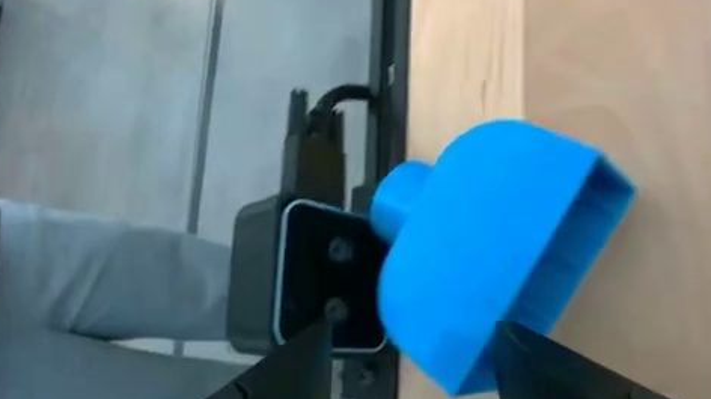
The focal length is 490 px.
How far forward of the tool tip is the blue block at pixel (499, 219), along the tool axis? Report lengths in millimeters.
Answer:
9 millimeters.
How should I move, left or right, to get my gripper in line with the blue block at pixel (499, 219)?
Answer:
Right.
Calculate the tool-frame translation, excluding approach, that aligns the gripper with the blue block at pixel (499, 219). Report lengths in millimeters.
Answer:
Right: 19 millimeters / up: 26 millimeters.
